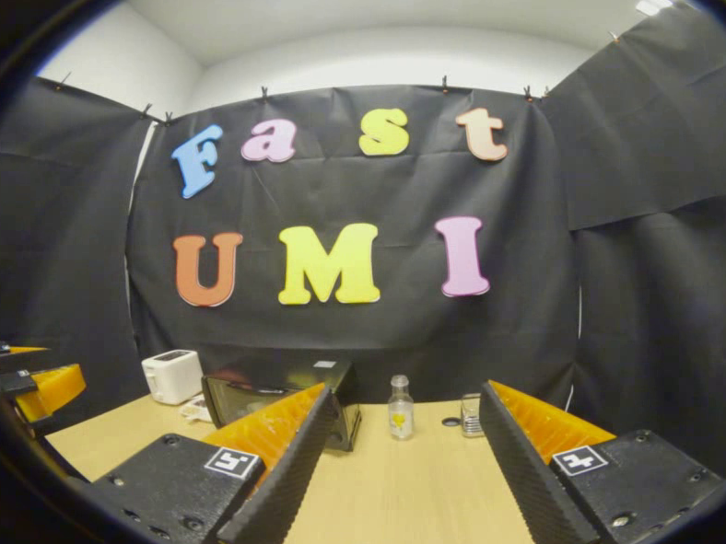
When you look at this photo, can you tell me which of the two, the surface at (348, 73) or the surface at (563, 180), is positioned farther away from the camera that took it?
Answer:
surface at (348, 73)
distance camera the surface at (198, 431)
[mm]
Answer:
583
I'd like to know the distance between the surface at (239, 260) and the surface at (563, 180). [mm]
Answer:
1305
